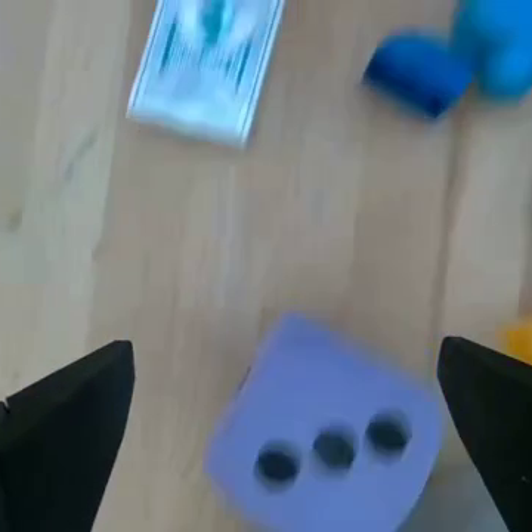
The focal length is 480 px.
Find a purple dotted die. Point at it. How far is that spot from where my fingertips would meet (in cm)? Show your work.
Where the fingertips would meet: pixel (283, 354), depth ≈ 11.0 cm
Purple dotted die: pixel (325, 444), depth ≈ 18.0 cm
Ahead = object depth − fingertip depth = 18.0 − 11.0 = 7.0 cm
Right of the fingertips ≈ 2.3 cm
Down from the fingertips ≈ 4.6 cm
Straight-line distance = √(ahead² + right² + down²) = √(7.0² + 2.3² + 4.6²) = 8.7 cm
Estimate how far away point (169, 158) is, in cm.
26.9
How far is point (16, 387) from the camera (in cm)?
26.5
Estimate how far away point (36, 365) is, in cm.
26.5
